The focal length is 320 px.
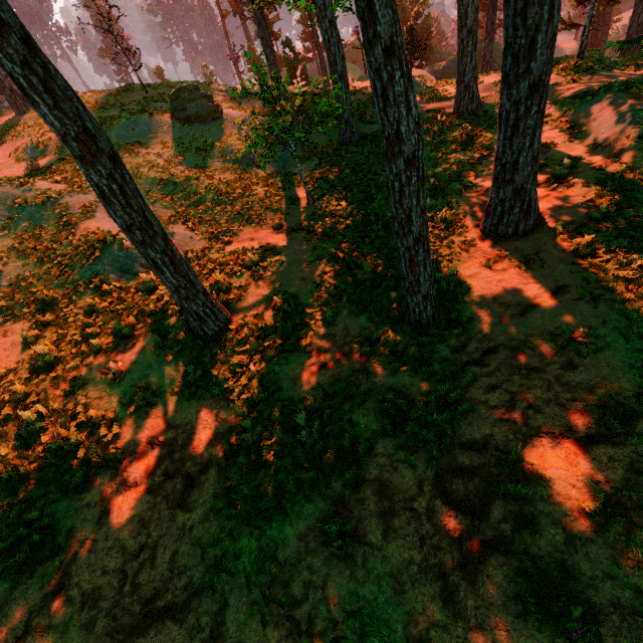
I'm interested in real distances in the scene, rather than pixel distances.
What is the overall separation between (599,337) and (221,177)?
56.8 ft

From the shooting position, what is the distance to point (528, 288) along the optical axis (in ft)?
23.3

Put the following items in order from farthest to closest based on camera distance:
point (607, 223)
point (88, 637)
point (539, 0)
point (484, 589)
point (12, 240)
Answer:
point (12, 240), point (607, 223), point (539, 0), point (88, 637), point (484, 589)

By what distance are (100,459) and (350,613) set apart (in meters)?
5.84

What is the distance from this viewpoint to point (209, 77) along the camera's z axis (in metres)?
60.6

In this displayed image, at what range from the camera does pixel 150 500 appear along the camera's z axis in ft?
19.8

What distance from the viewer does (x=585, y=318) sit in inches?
238

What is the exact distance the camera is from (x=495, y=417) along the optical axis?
536cm

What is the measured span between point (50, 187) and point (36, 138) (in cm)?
734

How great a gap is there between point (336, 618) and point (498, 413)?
380 centimetres

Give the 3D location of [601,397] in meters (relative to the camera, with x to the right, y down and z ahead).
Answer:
(4.36, 1.18, 5.01)

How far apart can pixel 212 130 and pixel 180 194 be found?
7039mm

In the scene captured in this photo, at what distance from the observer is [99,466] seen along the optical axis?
6.83 meters

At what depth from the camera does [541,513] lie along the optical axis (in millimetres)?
4230

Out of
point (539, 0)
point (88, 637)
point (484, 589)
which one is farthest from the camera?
point (539, 0)

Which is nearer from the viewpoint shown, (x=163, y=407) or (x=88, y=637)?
(x=88, y=637)

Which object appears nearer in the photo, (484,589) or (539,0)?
(484,589)

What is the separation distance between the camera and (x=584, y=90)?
529 inches

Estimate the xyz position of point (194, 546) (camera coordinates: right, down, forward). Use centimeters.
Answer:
(-209, 369, 528)

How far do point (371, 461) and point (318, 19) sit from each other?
19649 mm

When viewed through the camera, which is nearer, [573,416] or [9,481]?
[573,416]

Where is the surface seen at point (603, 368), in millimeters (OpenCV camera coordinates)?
(4636, 769, 5289)

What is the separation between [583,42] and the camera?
15.7 meters
